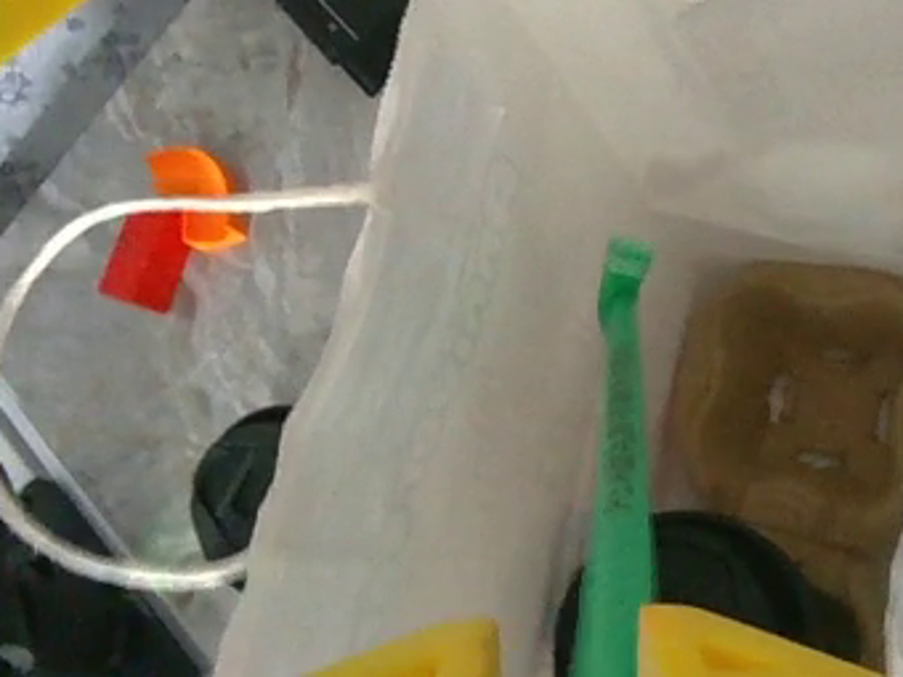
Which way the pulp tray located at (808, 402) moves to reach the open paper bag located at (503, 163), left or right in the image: left.
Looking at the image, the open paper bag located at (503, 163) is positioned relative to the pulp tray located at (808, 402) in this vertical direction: up.
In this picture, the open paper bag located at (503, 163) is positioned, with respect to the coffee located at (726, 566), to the left.
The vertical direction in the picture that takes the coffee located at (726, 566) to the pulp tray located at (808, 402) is up.
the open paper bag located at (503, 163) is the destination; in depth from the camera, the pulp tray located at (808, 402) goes closer
